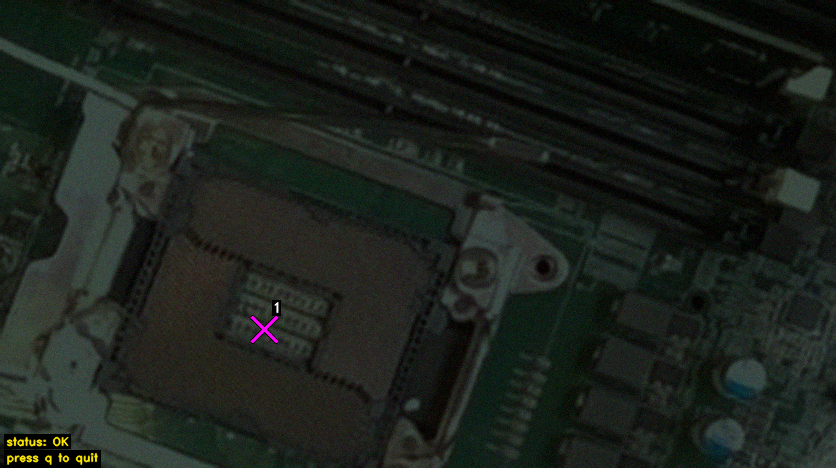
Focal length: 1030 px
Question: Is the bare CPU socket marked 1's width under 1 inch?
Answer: no

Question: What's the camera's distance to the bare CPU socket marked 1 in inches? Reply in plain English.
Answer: That's 8.3 inches.

